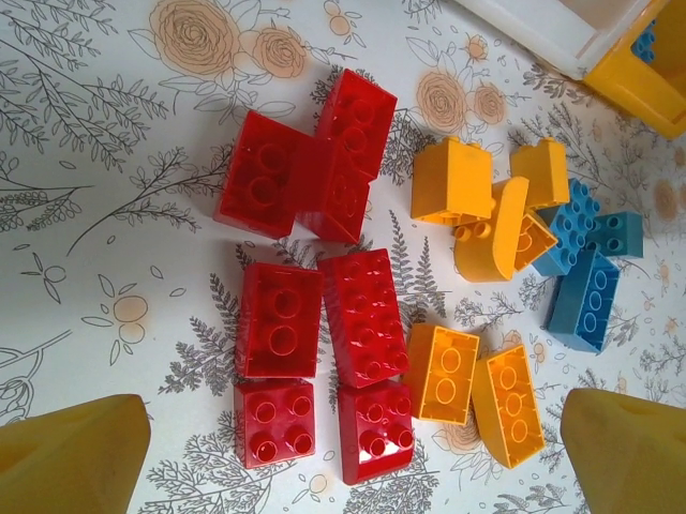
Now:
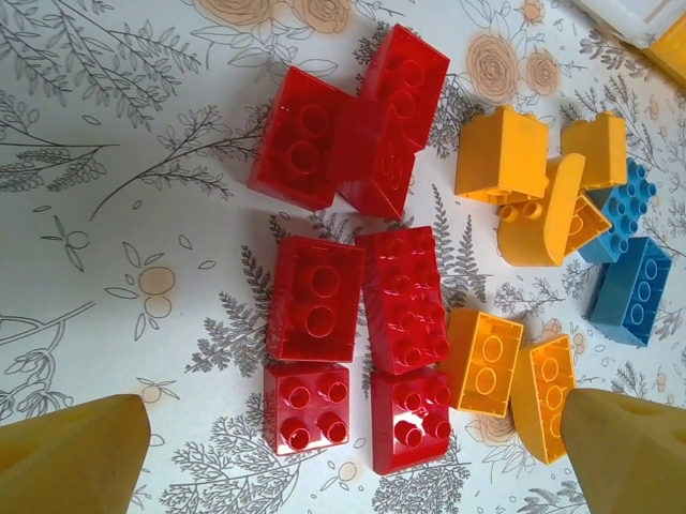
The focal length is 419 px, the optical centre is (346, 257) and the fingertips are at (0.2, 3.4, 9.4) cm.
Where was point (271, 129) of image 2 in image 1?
[233, 166]
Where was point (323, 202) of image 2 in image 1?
[282, 231]
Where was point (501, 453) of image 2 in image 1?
[468, 461]
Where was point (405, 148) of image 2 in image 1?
[358, 179]
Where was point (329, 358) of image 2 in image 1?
[293, 374]
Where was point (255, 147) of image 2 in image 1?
[220, 183]
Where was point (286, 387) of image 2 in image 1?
[253, 403]
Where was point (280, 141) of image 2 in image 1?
[241, 178]
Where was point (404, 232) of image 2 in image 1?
[361, 255]
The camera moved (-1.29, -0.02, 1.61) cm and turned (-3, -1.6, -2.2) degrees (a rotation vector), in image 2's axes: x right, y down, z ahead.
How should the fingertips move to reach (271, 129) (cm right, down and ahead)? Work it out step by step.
Same point in image 1: (233, 166)
Lens distortion: small
Corrected for the turn = (233, 166) rotated by (3, 1.6, 2.2) degrees = (248, 139)
Shift in x = 248 - 271 = -23 px
Pixels from centre = 248 - 346 = -98 px
Depth = (focal length * move right - pixels from centre * move ahead) / shift = (419 * (-1.29) - (-98) * 1.61) / (-23) = (-540.51 - (-157.78)) / (-23) = -382.73 / (-23) = 16.6 cm
Right of the camera = (x - centre x) * depth / focal length = (271 - 346) * 16.6 / 419 = -3.0 cm
Down from the camera = (y - centre y) * depth / focal length = (129 - 257) * 16.6 / 419 = -5.1 cm
Offset = (right, down, depth) - fingertips = (-3.0, -5.1, 16.6) - (0.2, 3.4, 9.4) = (-3.2, -8.5, 7.2) cm
Would the fingertips close on that exact spot? no
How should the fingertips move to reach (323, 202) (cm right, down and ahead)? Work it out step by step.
Same point in image 1: (282, 231)
Lens distortion: small
Corrected for the turn = (282, 231) rotated by (3, 1.6, 2.2) degrees = (295, 207)
Shift in x = 295 - 323 = -28 px
Pixels from centre = 295 - 346 = -51 px
Depth = (focal length * move right - pixels from centre * move ahead) / shift = (419 * (-1.29) - (-51) * 1.61) / (-28) = (-540.51 - (-82.11)) / (-28) = -458.4 / (-28) = 16.4 cm
Right of the camera = (x - centre x) * depth / focal length = (323 - 346) * 16.4 / 419 = -0.9 cm
Down from the camera = (y - centre y) * depth / focal length = (202 - 257) * 16.4 / 419 = -2.2 cm
Offset = (right, down, depth) - fingertips = (-0.9, -2.2, 16.4) - (0.2, 3.4, 9.4) = (-1.1, -5.6, 7.0) cm
Would the fingertips close on that exact spot? no
